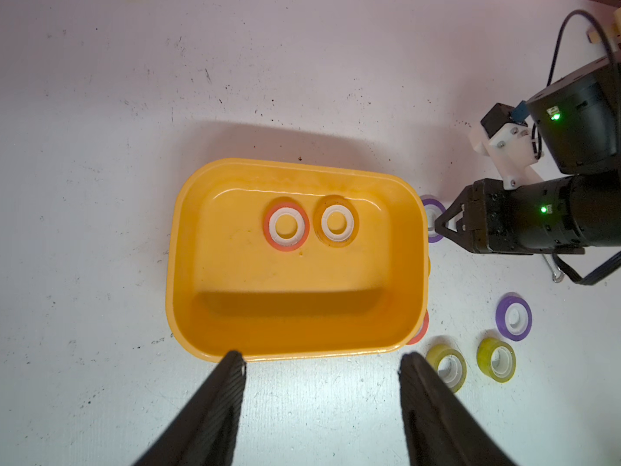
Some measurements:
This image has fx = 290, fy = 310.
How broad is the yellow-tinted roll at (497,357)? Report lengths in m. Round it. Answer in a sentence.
Measured across, the yellow-tinted roll at (497,357) comes to 0.05 meters.
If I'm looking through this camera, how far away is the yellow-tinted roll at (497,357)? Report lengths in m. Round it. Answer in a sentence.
In this image, the depth of the yellow-tinted roll at (497,357) is roughly 0.37 meters.
